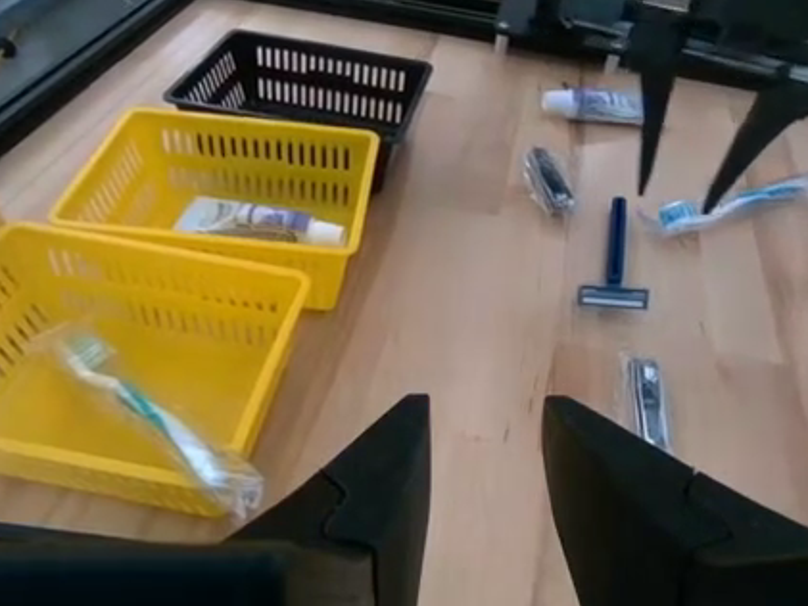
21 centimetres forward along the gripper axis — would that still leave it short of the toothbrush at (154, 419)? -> No.
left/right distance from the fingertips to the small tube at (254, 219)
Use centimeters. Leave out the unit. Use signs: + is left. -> +11.7
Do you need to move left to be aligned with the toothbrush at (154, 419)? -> Yes.
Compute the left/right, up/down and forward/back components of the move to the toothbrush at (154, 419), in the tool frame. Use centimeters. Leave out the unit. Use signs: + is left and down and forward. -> +11.6, +6.0, +11.0
